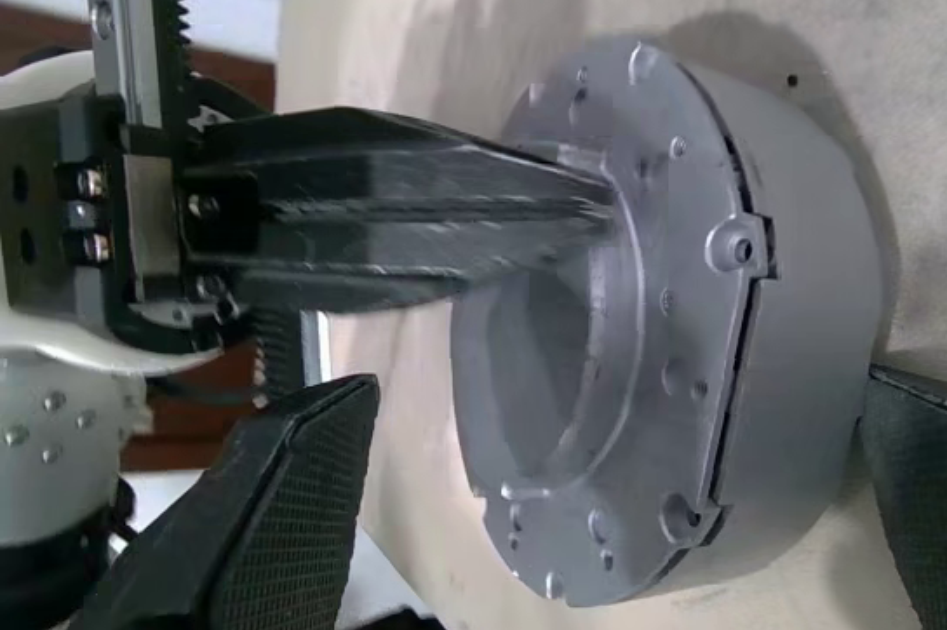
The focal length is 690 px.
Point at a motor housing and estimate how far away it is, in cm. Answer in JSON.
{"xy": [695, 331], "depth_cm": 8.4}
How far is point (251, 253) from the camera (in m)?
0.12
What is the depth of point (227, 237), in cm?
11.7
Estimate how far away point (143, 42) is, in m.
0.11
